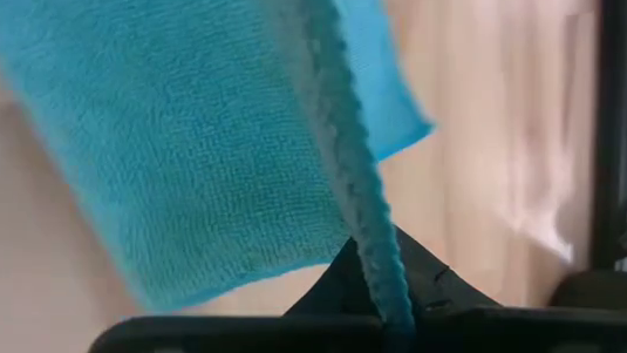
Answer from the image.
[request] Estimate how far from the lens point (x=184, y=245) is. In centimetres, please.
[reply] 14.5
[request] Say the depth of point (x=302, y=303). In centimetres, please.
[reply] 6.3
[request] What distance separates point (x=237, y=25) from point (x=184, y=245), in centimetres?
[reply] 8.4
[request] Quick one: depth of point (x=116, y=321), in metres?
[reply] 0.147
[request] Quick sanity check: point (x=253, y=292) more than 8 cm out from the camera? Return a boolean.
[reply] True
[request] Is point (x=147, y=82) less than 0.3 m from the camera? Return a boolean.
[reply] True
